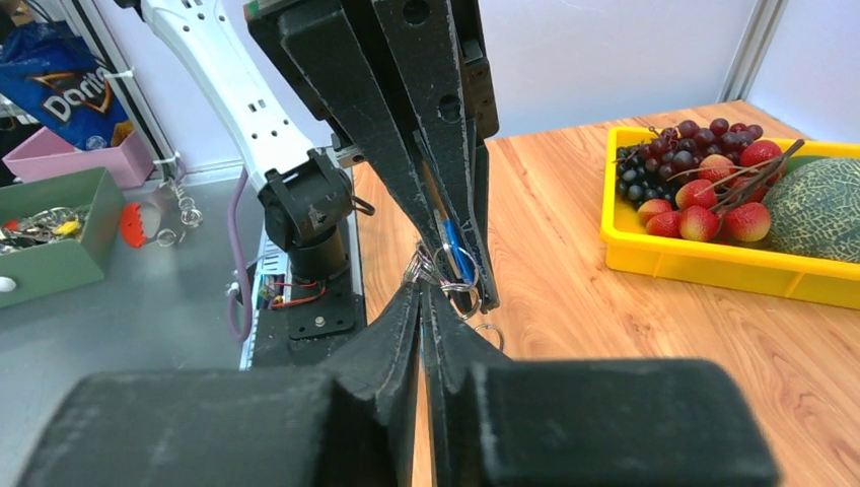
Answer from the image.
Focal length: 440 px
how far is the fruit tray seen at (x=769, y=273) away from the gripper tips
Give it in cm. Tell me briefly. I estimate 44.4 cm.
